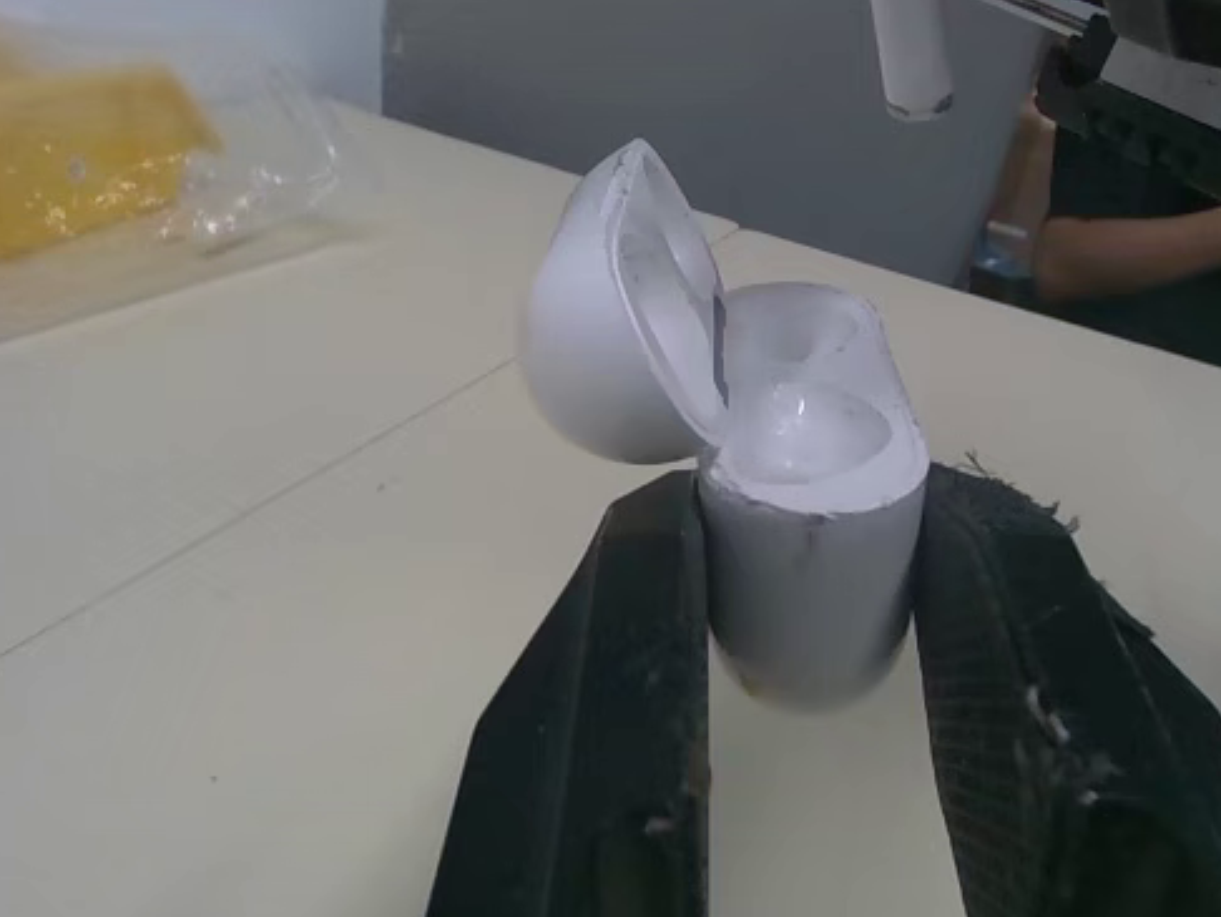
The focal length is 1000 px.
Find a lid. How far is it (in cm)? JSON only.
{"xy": [624, 307], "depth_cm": 8.4}
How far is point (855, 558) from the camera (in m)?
0.083
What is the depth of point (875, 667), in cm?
9.4
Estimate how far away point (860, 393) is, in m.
0.093
